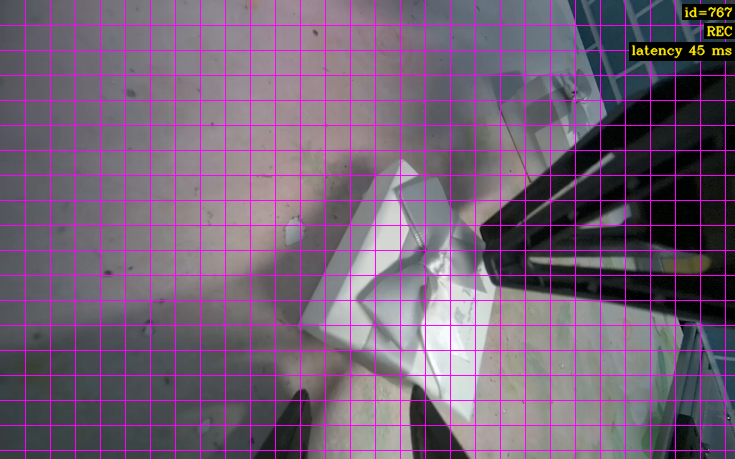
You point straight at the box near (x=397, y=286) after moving 14 millimetres to the right and 34 millimetres up.
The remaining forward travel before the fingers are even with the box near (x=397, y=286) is 14 millimetres.
